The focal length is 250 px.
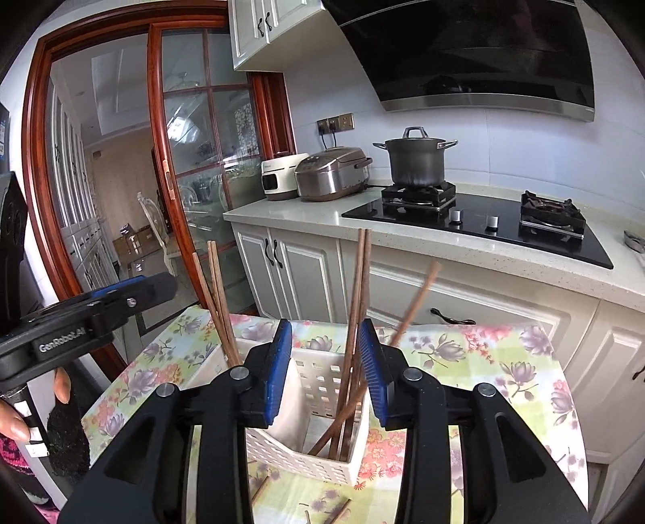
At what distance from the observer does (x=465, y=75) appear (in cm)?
56.8

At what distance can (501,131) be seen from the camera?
2.225 ft

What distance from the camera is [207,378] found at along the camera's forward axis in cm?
19.7

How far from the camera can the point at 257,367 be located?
8.6cm

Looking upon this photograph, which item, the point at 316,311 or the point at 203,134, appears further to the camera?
the point at 203,134

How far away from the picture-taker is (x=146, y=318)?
1.902 metres

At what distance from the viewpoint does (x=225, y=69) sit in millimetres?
1108

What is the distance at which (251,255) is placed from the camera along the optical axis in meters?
1.249

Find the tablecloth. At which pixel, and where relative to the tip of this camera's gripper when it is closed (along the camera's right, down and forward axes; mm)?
[504, 363], offset (280, 114, 162)

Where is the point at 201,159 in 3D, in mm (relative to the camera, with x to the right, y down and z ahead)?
(-705, -618, 1217)

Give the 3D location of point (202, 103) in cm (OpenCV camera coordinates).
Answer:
(-71.3, -95.6, 110.3)

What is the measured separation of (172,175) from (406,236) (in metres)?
1.193

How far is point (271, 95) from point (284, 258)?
1.151m

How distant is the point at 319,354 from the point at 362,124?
1218mm

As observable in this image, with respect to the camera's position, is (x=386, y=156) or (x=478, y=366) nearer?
(x=478, y=366)

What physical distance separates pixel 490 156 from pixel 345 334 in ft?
2.974

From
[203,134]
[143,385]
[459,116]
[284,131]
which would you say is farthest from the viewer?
[284,131]

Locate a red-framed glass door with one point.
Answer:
(194, 169)

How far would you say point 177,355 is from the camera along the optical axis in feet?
1.383
